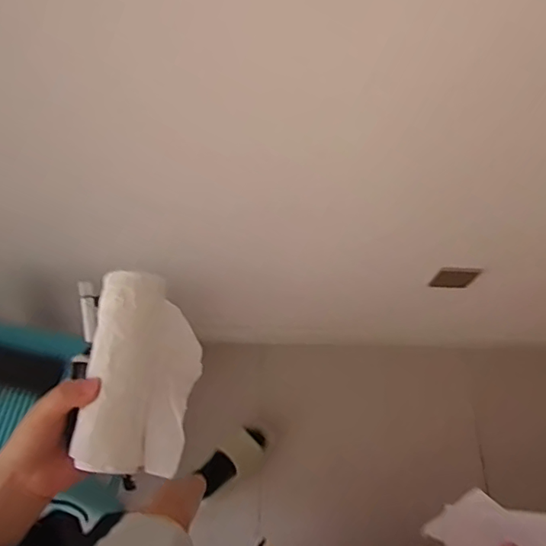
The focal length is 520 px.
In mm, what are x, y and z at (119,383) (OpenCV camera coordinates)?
(-102, 73, 347)

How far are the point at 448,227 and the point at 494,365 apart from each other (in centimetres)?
46.2

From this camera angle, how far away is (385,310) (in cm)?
169.3

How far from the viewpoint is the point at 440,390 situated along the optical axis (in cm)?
167.7

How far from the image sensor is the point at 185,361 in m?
0.385

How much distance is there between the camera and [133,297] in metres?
0.359

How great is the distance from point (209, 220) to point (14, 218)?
1.680 ft

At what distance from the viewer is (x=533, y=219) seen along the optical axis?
1563 mm

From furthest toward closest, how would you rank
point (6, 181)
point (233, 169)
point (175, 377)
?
1. point (233, 169)
2. point (6, 181)
3. point (175, 377)

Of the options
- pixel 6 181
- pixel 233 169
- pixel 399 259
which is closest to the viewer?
pixel 6 181

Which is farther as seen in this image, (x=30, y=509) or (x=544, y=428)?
(x=544, y=428)

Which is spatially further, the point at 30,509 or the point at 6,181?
the point at 6,181

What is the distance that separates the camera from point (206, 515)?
125.4 cm

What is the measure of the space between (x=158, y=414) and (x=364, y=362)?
1416mm

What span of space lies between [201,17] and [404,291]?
3.275ft

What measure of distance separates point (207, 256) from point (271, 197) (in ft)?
0.861

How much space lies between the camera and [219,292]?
1.638 m

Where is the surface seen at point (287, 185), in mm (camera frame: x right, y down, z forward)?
(42, -258, 1545)

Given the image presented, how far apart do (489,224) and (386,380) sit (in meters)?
0.591

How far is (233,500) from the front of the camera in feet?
4.190

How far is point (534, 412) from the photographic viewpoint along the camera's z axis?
1.605 m

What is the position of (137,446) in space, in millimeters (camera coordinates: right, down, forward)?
(-91, 116, 351)
